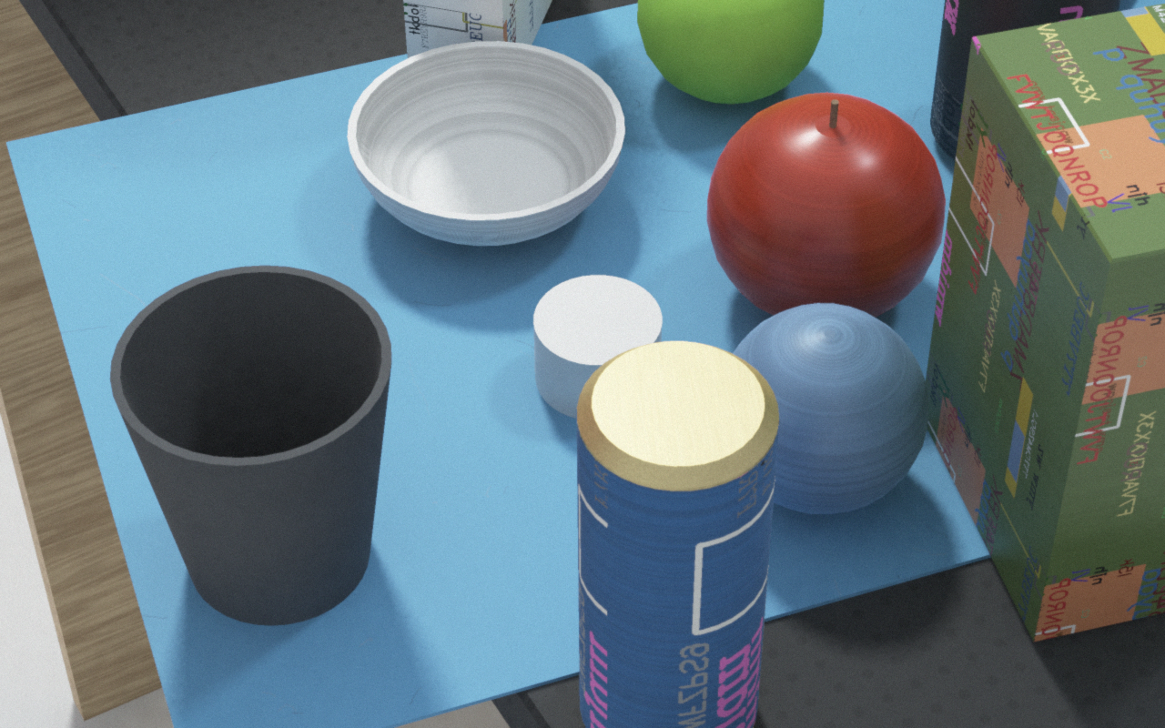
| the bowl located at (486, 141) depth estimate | 36 inches |
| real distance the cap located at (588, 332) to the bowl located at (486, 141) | 5 inches |
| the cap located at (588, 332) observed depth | 32 inches |
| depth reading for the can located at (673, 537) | 25 inches |
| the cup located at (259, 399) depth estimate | 30 inches |
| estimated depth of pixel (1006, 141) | 27 inches |
